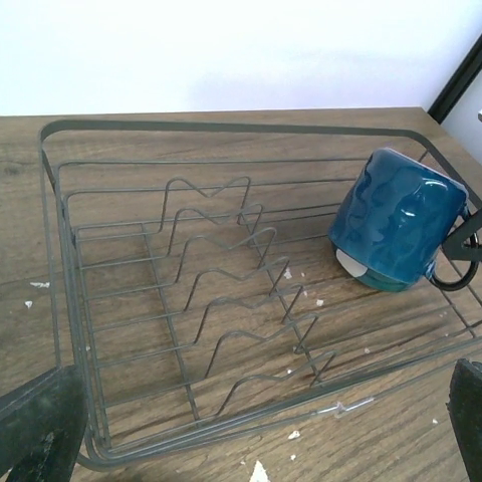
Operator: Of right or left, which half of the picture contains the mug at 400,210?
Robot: right
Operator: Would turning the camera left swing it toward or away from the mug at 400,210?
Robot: away from
